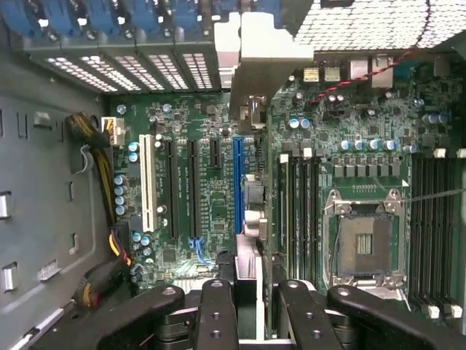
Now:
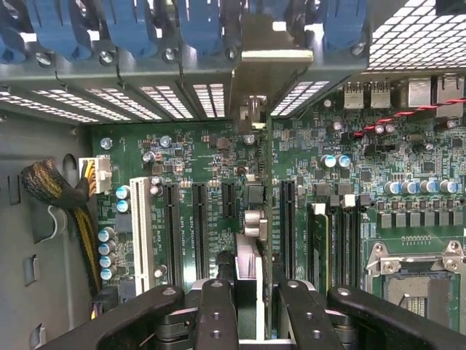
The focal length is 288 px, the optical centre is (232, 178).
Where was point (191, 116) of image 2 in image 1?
[186, 87]
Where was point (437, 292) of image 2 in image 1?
[381, 230]
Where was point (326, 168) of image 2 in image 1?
[292, 129]
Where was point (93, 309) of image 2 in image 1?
[110, 233]
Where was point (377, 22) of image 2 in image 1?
[302, 14]
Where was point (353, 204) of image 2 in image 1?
[310, 155]
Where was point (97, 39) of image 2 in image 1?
[123, 22]
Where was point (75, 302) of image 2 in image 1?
[97, 228]
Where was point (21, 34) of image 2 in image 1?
[78, 19]
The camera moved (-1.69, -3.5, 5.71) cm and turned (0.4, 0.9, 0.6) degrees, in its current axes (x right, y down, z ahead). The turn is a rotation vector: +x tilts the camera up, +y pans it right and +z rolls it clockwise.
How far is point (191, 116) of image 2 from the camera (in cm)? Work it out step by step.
Same point in image 1: (186, 87)
Lens distortion: small
With the camera's turn undone = (186, 87) rotated by (-0.4, -0.9, -0.6) degrees = (181, 89)
Shift in y = 89 - 116 = -27 px
Pixels from centre = 89 - 178 = -89 px
Depth = (focal length * move down - pixels from centre * move ahead) / shift = (288 * (-3.5) - (-89) * 5.71) / (-27) = (-1008 - (-508.19)) / (-27) = -499.81 / (-27) = 18.5 cm
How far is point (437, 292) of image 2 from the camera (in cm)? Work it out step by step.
Same point in image 1: (381, 230)
Lens distortion: small
With the camera's turn undone = (381, 230) rotated by (-0.4, -0.9, -0.6) degrees = (376, 230)
Shift in y = 230 - 292 = -62 px
Pixels from centre = 230 - 178 = 52 px
Depth = (focal length * move down - pixels from centre * move ahead) / shift = (288 * (-3.5) - 52 * 5.71) / (-62) = (-1008 - 296.92) / (-62) = -1304.92 / (-62) = 21.0 cm
